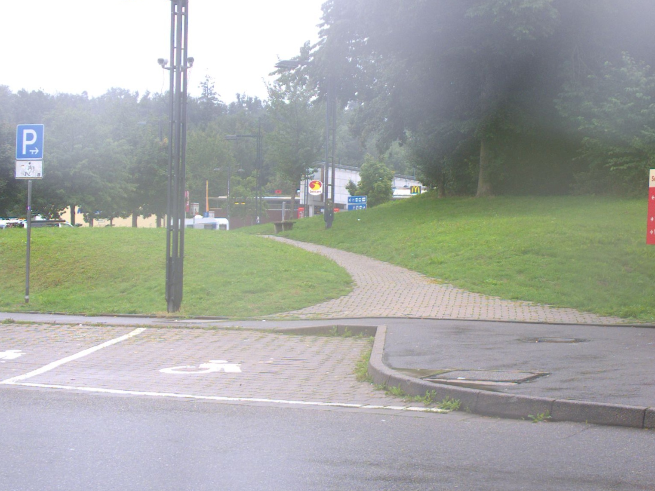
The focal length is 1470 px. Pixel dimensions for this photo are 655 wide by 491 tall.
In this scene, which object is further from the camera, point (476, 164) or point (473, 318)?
point (476, 164)

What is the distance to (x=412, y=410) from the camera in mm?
12307

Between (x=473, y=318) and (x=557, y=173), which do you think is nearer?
(x=473, y=318)

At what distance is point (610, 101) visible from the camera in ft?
142

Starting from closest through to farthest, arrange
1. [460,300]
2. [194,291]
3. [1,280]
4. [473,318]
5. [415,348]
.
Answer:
[415,348] < [473,318] < [460,300] < [194,291] < [1,280]

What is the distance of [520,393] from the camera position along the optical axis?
39.9 ft

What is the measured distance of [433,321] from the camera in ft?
64.4

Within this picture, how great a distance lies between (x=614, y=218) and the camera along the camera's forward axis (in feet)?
116

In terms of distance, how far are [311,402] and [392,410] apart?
988mm

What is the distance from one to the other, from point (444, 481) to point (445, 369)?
17.5 ft

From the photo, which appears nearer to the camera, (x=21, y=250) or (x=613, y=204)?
(x=21, y=250)

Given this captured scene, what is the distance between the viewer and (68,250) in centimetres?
2971

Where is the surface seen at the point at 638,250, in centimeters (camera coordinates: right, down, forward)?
(614, 10, 2929)

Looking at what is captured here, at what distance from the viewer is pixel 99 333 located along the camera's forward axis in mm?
20485

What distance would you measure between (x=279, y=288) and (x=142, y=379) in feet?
32.7

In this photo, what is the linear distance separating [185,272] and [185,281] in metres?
0.14

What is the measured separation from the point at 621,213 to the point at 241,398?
82.3ft

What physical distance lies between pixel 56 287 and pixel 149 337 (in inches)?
336

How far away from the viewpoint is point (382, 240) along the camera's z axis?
127 ft

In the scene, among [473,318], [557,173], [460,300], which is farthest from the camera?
[557,173]

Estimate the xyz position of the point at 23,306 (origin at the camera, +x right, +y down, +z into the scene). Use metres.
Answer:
(-5.18, 1.03, 24.98)

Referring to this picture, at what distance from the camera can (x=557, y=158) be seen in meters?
49.8

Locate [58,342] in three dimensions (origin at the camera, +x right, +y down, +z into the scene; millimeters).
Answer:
(-3503, 1255, 19160)
